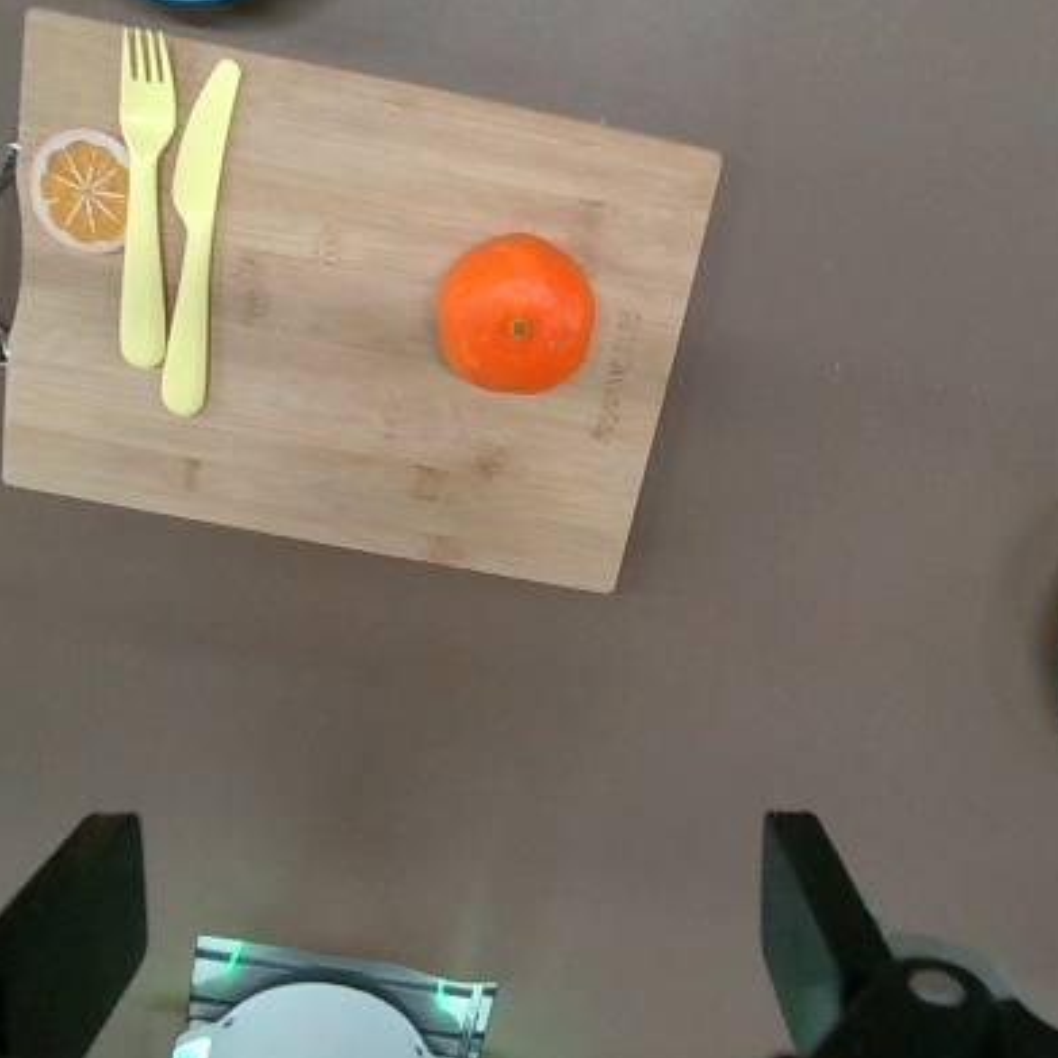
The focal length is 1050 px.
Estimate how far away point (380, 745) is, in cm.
61.4
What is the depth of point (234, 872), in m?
0.642
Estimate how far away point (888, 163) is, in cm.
51.7
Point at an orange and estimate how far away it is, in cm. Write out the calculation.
Location: (518, 307)
Opposite edges: (515, 234), (515, 391)
Apparent size = 391 − 234 = 157 px
Real size ≈ 7.1 cm
Distance from the camera = focal length × real size ÷ apparent size = 1050 × 7.1 ÷ 157 = 47.5 cm
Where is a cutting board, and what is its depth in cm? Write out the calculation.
Location: (336, 434)
Opposite edges: (22, 245), (669, 375)
Apparent size = √((669 − 22)² + (375 − 245)²) = 660 px
Real size ≈ 32.6 cm
Distance from the camera = focal length × real size ÷ apparent size = 1050 × 32.6 ÷ 660 = 51.9 cm
